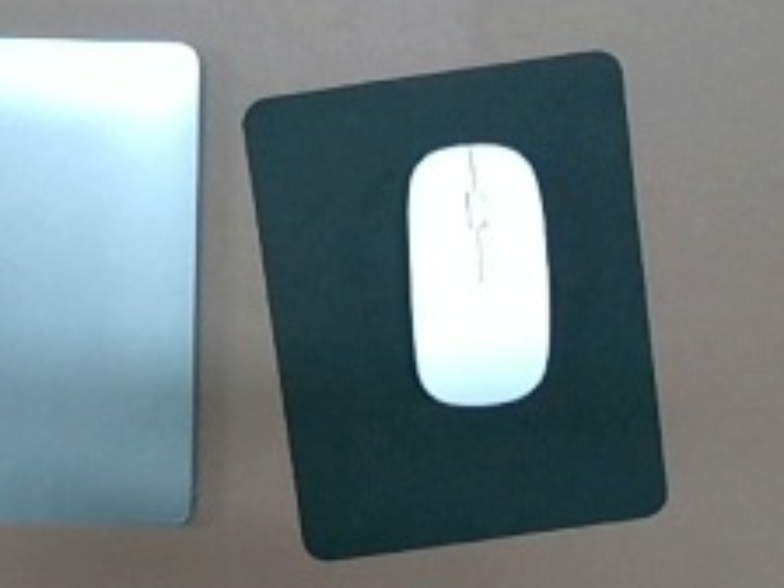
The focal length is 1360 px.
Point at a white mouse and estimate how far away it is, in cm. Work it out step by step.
Pixel: (470, 197)
Opposite edges: (473, 144), (484, 403)
Size in pixels = √((484 − 473)² + (403 − 144)²) = 259 px
Actual size ≈ 11.3 cm
Depth = focal length × actual size / size in pixels = 1360 × 11.3 / 259 = 59.3 cm
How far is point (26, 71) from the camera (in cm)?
57.3
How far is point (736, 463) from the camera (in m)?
0.600
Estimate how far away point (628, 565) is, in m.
0.606
